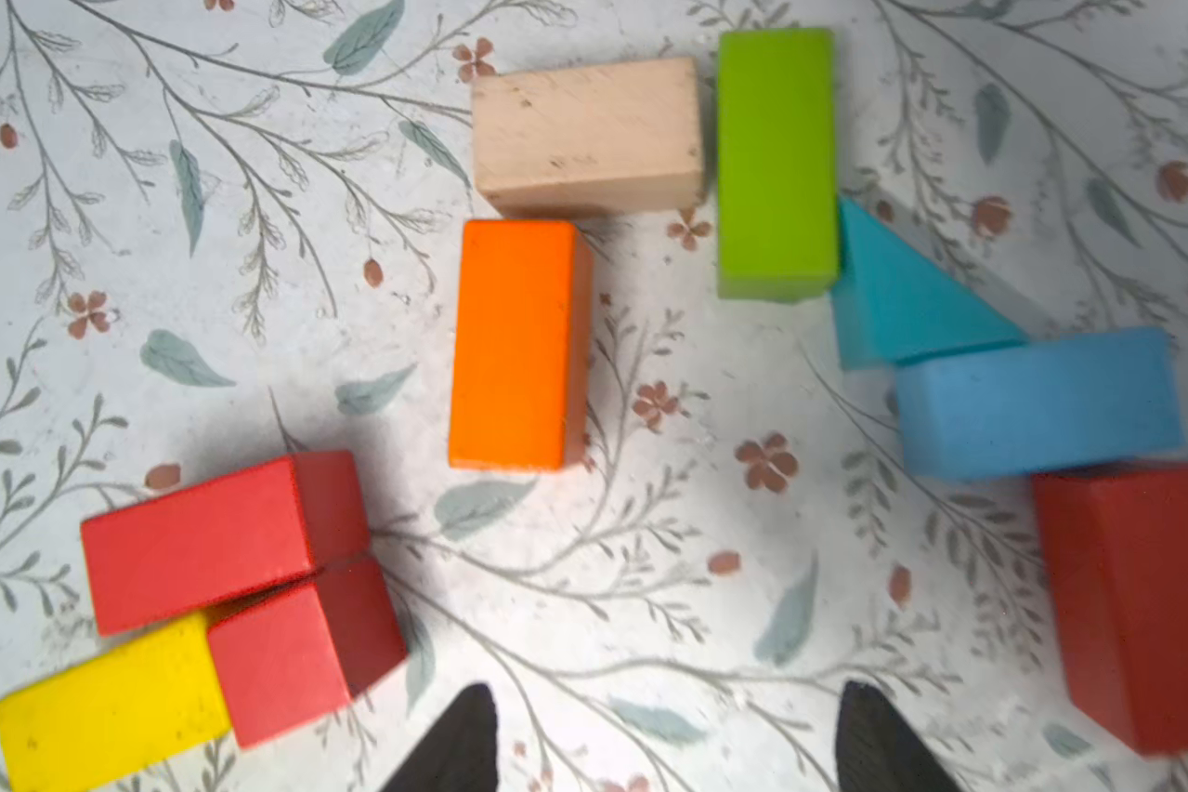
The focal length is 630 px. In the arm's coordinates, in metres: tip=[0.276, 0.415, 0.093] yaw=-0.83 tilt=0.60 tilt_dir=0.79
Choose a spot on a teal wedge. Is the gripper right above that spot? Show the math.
Teal wedge: at (903, 303)
Where the gripper would land: (688, 602)
Gap right in the picture ≈ 0.053 m
Gap up in the picture ≈ 0.072 m
Picture right, in the arm's axes = (cos(yaw), sin(yaw)) = (cos(-0.83), sin(-0.83)) = (0.675, -0.738)
Picture up, in the arm's axes = (-sin(yaw), cos(yaw)) = (0.738, 0.675)
Move = gap right × picture right + gap up × picture up = 0.053 × (0.675, -0.738) + 0.072 × (0.738, 0.675) = (0.089, 0.009) m
Goal = tip + move = (0.276, 0.415) + (0.089, 0.009) = (0.365, 0.424) m
Distance to move = √(0.089² + 0.009²) = 0.089 m
Lined up (within 0.02 m)? 0.089 ≥ 0.02, so no
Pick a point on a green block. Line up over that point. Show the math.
Green block: at (775, 163)
Where the gripper would land: (688, 602)
Gap right in the picture ≈ 0.021 m
Gap up in the picture ≈ 0.106 m
Picture right, in the arm's axes = (cos(yaw), sin(yaw)) = (cos(-0.83), sin(-0.83)) = (0.675, -0.738)
Picture up, in the arm's axes = (-sin(yaw), cos(yaw)) = (0.738, 0.675)
Move = gap right × picture right + gap up × picture up = 0.021 × (0.675, -0.738) + 0.106 × (0.738, 0.675) = (0.092, 0.056) m
Goal = tip + move = (0.276, 0.415) + (0.092, 0.056) = (0.368, 0.471) m
Distance to move = √(0.092² + 0.056²) = 0.108 m
Lined up already (within 0.02 m)? 0.108 ≥ 0.02, so no
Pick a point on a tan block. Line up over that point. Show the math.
Tan block: at (586, 134)
Where the gripper would land: (688, 602)
Gap right in the picture ≈ -0.026 m
Gap up in the picture ≈ 0.113 m
Picture right, in the arm's axes = (cos(yaw), sin(yaw)) = (cos(-0.83), sin(-0.83)) = (0.675, -0.738)
Picture up, in the arm's axes = (-sin(yaw), cos(yaw)) = (0.738, 0.675)
Move = gap right × picture right + gap up × picture up = -0.026 × (0.675, -0.738) + 0.113 × (0.738, 0.675) = (0.066, 0.095) m
Goal = tip + move = (0.276, 0.415) + (0.066, 0.095) = (0.342, 0.510) m
Distance to move = √(0.066² + 0.095²) = 0.116 m
Lined up already (within 0.02 m)? 0.116 ≥ 0.02, so no
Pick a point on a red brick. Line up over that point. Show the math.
Red brick: at (1147, 608)
Where the gripper would land: (688, 602)
Gap right in the picture ≈ 0.107 m
Gap up in the picture ≈ 0.006 m
Picture right, in the arm's axes = (cos(yaw), sin(yaw)) = (cos(-0.83), sin(-0.83)) = (0.675, -0.738)
Picture up, in the arm's axes = (-sin(yaw), cos(yaw)) = (0.738, 0.675)
Move = gap right × picture right + gap up × picture up = 0.107 × (0.675, -0.738) + 0.006 × (0.738, 0.675) = (0.077, -0.075) m
Goal = tip + move = (0.276, 0.415) + (0.077, -0.075) = (0.353, 0.340) m
Distance to move = √(0.077² + (-0.075)²) = 0.107 m
Lined up already (within 0.02 m)? 0.107 ≥ 0.02, so no
